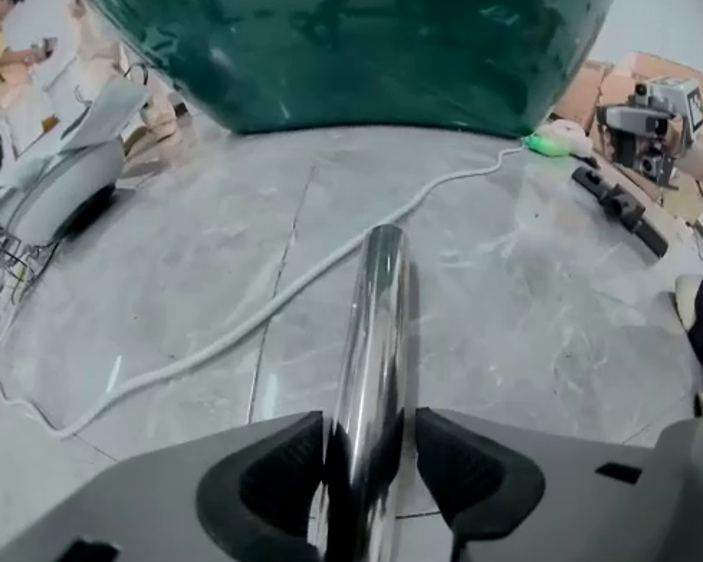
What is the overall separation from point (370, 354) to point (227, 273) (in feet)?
0.46

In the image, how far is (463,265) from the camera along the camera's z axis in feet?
0.56

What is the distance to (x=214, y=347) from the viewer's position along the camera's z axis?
132 mm

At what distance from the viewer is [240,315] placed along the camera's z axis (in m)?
0.15

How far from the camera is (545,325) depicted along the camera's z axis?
13.1 cm

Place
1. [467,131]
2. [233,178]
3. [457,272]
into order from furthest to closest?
[467,131]
[233,178]
[457,272]

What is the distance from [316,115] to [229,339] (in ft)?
1.42

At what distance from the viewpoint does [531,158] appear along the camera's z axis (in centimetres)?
34.8

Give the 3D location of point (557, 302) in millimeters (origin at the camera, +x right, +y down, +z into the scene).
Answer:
(177, 14, 142)

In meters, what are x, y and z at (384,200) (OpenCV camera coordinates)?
(0.034, -0.086, 0.225)

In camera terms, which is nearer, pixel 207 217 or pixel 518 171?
pixel 207 217

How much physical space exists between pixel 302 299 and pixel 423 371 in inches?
3.74

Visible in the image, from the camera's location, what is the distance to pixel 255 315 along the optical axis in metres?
0.14

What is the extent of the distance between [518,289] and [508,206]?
0.445ft

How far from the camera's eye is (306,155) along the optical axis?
1.015ft

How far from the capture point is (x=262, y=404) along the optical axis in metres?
0.11

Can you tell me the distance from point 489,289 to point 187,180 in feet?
1.46

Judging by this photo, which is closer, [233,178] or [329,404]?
[329,404]

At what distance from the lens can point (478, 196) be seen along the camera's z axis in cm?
23.6

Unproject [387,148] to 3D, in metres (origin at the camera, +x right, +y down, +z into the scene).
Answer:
(0.053, -0.210, 0.318)

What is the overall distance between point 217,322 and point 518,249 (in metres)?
0.27

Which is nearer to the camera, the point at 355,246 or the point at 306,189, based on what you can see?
the point at 355,246

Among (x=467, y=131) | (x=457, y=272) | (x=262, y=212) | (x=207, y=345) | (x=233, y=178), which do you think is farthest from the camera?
(x=467, y=131)
